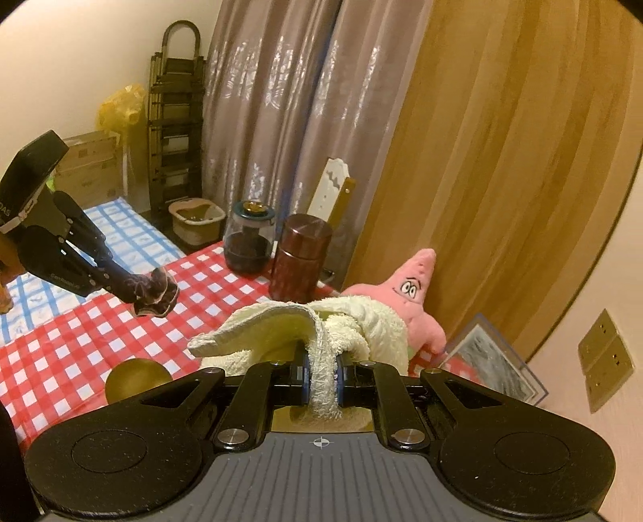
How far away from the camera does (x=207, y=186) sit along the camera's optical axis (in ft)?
7.298

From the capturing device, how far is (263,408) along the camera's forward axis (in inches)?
2.64

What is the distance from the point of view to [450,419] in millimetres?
62

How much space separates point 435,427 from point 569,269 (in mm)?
614

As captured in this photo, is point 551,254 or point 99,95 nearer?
point 551,254

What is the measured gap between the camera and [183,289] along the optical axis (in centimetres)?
63.6

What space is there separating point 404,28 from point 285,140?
0.934 m

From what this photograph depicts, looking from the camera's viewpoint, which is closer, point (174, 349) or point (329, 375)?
point (329, 375)

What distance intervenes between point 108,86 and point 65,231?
2020 mm

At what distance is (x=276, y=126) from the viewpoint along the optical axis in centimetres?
163.7

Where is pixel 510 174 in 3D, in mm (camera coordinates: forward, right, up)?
(466, 361, 198)

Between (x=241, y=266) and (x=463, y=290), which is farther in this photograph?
(x=241, y=266)

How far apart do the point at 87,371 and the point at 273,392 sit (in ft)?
1.707

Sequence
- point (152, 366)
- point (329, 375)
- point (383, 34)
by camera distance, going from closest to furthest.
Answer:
point (329, 375), point (152, 366), point (383, 34)

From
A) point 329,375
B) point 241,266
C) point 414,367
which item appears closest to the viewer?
point 329,375

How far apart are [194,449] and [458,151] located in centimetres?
61.3

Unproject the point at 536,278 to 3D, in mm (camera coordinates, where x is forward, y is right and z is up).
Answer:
(504, 443, -2)

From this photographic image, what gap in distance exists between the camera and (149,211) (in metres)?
2.016

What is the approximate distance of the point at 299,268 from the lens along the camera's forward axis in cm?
63.5

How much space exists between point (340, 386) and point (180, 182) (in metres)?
2.551

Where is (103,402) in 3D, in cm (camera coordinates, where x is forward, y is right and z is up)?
(36.2, -35.3, -20.2)

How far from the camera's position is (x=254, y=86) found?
5.282ft

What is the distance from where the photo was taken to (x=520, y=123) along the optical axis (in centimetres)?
41.5
